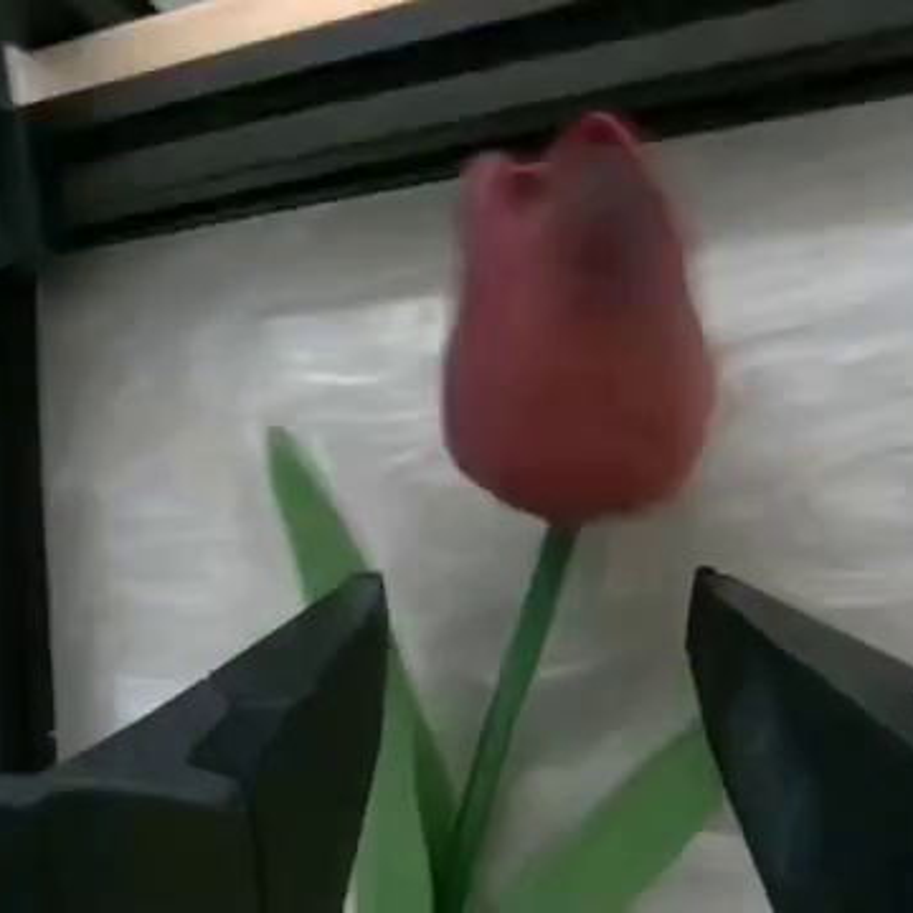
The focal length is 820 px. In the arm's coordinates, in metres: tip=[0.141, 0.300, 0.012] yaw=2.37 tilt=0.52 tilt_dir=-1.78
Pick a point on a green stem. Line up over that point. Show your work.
Green stem: pixel (536, 620)
Where the gripper would land: (562, 600)
Gap right in the picture ~ -0.004 m
Gap up in the picture ~ -0.003 m
Picture right, in the arm's axes = (cos(yaw), sin(yaw)) = (cos(2.37), sin(2.37)) = (-0.717, 0.697)
Picture up, in the arm's axes = (-sin(yaw), cos(yaw)) = (-0.697, -0.717)
Move = gap right * picture right + gap up * picture up = -0.004 * (-0.717, 0.697) + (-0.003) * (-0.697, -0.717) = (0.005, -0.001) m
Goal = tip + move = (0.141, 0.300) + (0.005, -0.001) = (0.146, 0.299) m
Distance to move = sqrt(0.005**2 + (-0.001)**2) = 0.005 m
Lined up already (within 0.02 m)? 0.005 < 0.02, so yes
